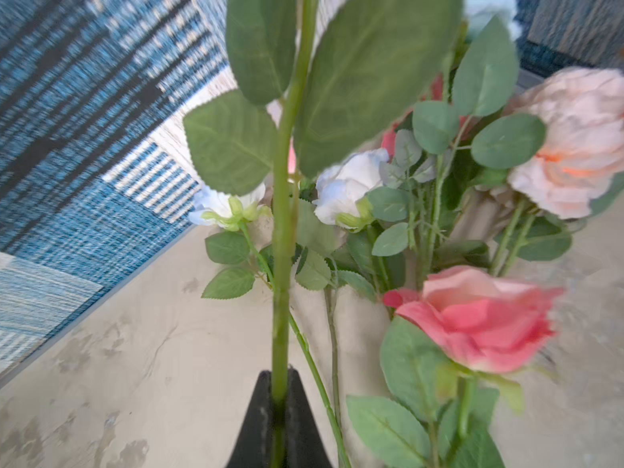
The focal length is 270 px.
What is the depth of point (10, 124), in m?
0.230
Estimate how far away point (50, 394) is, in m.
0.352
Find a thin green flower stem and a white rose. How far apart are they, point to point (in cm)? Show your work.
Thin green flower stem: pixel (501, 251), depth ≈ 18.0 cm
White rose: pixel (581, 102), depth ≈ 15.4 cm
Offset across the image ≈ 8.5 cm
Depth offset = 18.0 − 15.4 = 2.6 cm
Distance = √(offset across the image² + depth offset²) = √(8.5² + 2.6²) = 8.9 cm
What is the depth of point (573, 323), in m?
0.176
